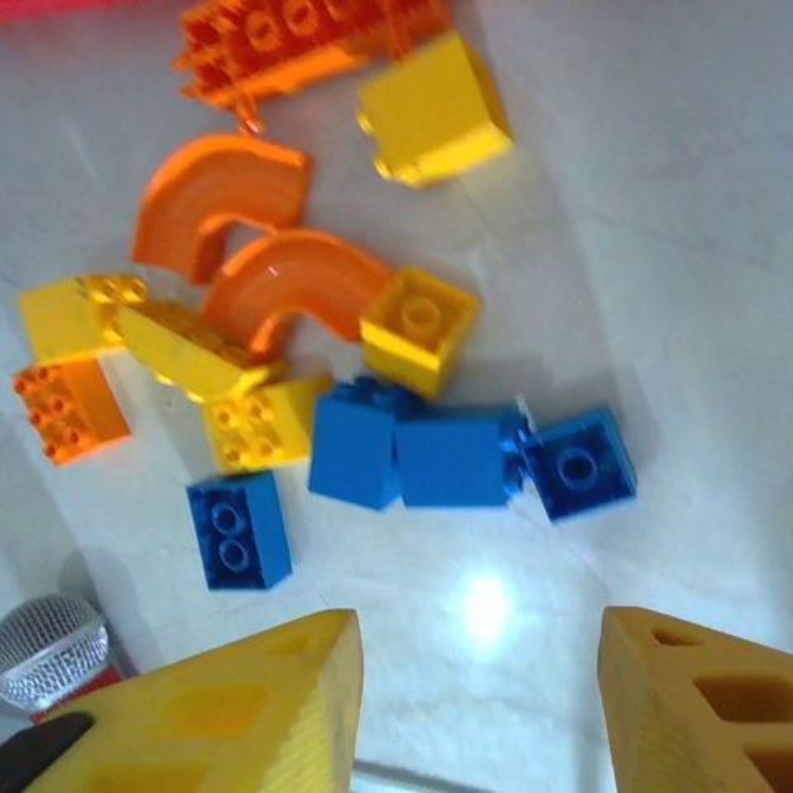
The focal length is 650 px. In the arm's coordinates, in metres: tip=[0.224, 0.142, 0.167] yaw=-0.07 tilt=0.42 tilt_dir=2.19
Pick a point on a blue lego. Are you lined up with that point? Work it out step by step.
Blue lego: at (577, 461)
Spot straight below the gripper: (585, 445)
Gap right in the image ≈ -0.004 m
Gap up in the image ≈ -0.006 m
Image right, in the arm's axes = (cos(yaw), sin(yaw)) = (cos(-0.07), sin(-0.07)) = (0.998, -0.070)
Image up, in the arm's axes = (-sin(yaw), cos(yaw)) = (0.070, 0.998)
Move = gap right × image right + gap up × image up = -0.004 × (0.998, -0.070) + (-0.006) × (0.070, 0.998) = (-0.004, -0.006) m
New position = tip + move = (0.224, 0.142) + (-0.004, -0.006) = (0.220, 0.136) m
Distance to move = √((-0.004)² + (-0.006)²) = 0.007 m
Lined up (within 0.02 m)? 0.007 < 0.02, so yes
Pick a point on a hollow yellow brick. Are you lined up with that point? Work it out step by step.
Hollow yellow brick: at (418, 321)
Spot straight below the gripper: (585, 445)
Gap right in the image ≈ -0.061 m
Gap up in the image ≈ 0.044 m
Image right, in the arm's axes = (cos(yaw), sin(yaw)) = (cos(-0.07), sin(-0.07)) = (0.998, -0.070)
Image up, in the arm's axes = (-sin(yaw), cos(yaw)) = (0.070, 0.998)
Move = gap right × image right + gap up × image up = -0.061 × (0.998, -0.070) + 0.044 × (0.070, 0.998) = (-0.058, 0.048) m
New position = tip + move = (0.224, 0.142) + (-0.058, 0.048) = (0.166, 0.190) m
Distance to move = √((-0.058)² + 0.048²) = 0.075 m
Lined up (within 0.02 m)? 0.075 ≥ 0.02, so no
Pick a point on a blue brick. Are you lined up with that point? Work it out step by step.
Blue brick: at (238, 521)
Spot straight below the gripper: (585, 445)
Gap right in the image ≈ -0.144 m
Gap up in the image ≈ -0.039 m
Image right, in the arm's axes = (cos(yaw), sin(yaw)) = (cos(-0.07), sin(-0.07)) = (0.998, -0.070)
Image up, in the arm's axes = (-sin(yaw), cos(yaw)) = (0.070, 0.998)
Move = gap right × image right + gap up × image up = -0.144 × (0.998, -0.070) + (-0.039) × (0.070, 0.998) = (-0.146, -0.029) m
New position = tip + move = (0.224, 0.142) + (-0.146, -0.029) = (0.078, 0.113) m
Distance to move = √((-0.146)² + (-0.029)²) = 0.149 m
Lined up (within 0.02 m)? 0.149 ≥ 0.02, so no
